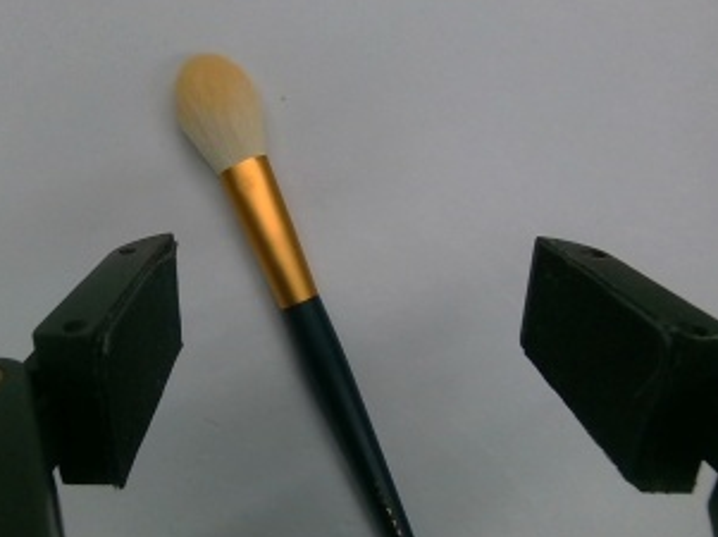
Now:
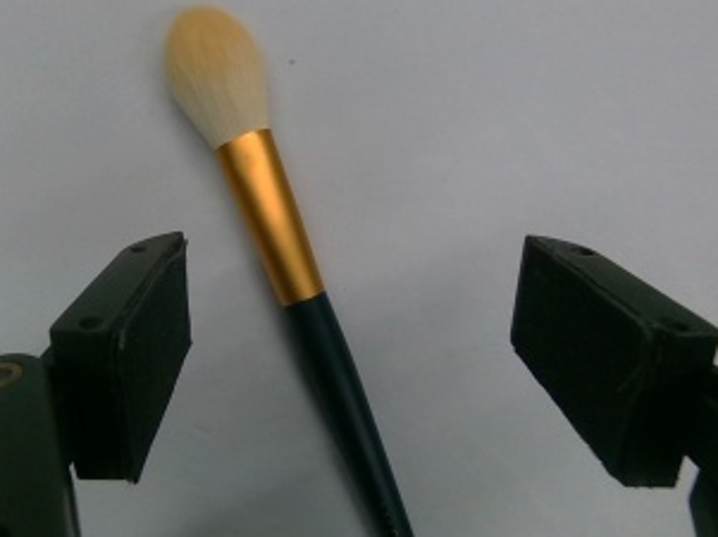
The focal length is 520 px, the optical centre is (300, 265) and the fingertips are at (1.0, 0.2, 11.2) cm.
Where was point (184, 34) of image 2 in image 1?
[192, 77]
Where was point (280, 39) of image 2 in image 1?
[273, 79]
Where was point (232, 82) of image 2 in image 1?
[234, 116]
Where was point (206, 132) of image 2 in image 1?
[211, 159]
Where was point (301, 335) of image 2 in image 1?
[298, 335]
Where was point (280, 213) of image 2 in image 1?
[277, 227]
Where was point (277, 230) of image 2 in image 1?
[275, 242]
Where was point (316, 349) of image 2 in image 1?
[312, 346]
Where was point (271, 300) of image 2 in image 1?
[270, 305]
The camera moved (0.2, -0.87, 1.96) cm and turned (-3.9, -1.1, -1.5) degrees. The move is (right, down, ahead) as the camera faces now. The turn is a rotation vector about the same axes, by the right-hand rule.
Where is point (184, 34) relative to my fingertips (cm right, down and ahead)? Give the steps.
In image 1: (192, 77)
Lens distortion: small
With the camera's turn undone = (192, 77) rotated by (3.9, 1.1, 1.5) degrees = (205, 34)
Parallax in x = 205 − 184 = 21 px
Pixels from centre = 205 − 300 = -95 px
Depth = (focal length × move right − pixels from centre × move ahead) / parallax = (520 × 0.2 − (-95) × 1.96) / 21 = (104 − (-186.2)) / 21 = 290.2 / 21 = 13.8 cm
Right of the camera = (x − centre x) × depth / focal length = (184 − 300) × 13.8 / 520 = -3.1 cm
Down from the camera = (y − centre y) × depth / focal length = (34 − 265) × 13.8 / 520 = -6.1 cm
From the fingertips = (right, down, depth) − fingertips = (-3.1, -6.1, 13.8) − (1.0, 0.2, 11.2) = (-4.1, -6.3, 2.6) cm
Would closing now pinch that exact spot? no
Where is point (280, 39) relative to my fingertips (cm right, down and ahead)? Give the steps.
In image 1: (273, 79)
Lens distortion: small
With the camera's turn undone = (273, 79) rotated by (3.9, 1.1, 1.5) degrees = (288, 38)
Parallax in x = 288 − 280 = 8 px, too small to triangulate
Depth by eye ≈ 15.3 cm
Right of the camera = (x − centre x) × depth / focal length = (280 − 300) × 15.3 / 520 = -0.6 cm
Down from the camera = (y − centre y) × depth / focal length = (39 − 265) × 15.3 / 520 = -6.6 cm
From the fingertips = (right, down, depth) − fingertips = (-0.6, -6.6, 15.3) − (1.0, 0.2, 11.2) = (-1.6, -6.8, 4.1) cm
Would closing now pinch that exact spot? no
